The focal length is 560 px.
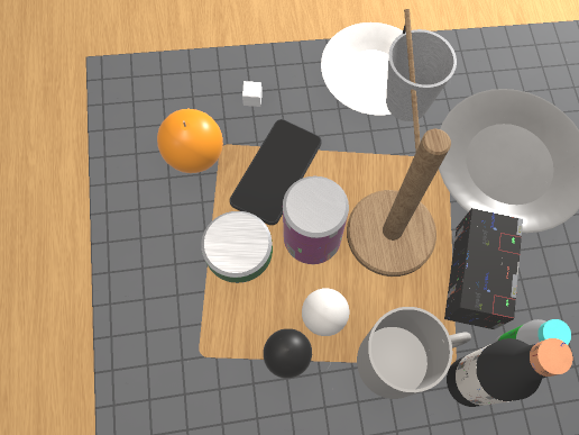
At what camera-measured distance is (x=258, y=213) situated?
0.73 m

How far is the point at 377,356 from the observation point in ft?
2.17

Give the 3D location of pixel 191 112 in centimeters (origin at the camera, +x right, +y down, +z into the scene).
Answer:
(-11.9, -12.7, 70.9)

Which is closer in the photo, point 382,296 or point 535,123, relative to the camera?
point 382,296

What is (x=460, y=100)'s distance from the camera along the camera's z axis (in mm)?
801

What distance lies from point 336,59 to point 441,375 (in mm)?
474

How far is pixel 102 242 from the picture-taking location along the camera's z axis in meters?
0.72

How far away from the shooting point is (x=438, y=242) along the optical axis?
2.359ft

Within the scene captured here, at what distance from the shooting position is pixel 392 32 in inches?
32.29

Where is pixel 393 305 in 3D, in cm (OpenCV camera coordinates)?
(13.1, 11.0, 68.8)

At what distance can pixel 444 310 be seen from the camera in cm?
68.5

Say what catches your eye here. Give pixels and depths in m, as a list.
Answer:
- plate (359, 65): 0.816 m
- can (237, 246): 0.681 m
- mug (406, 353): 0.662 m

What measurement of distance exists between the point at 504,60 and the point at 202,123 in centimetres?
46.3

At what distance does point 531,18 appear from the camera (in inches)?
69.04

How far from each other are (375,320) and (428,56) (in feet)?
1.03

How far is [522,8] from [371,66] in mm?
1226
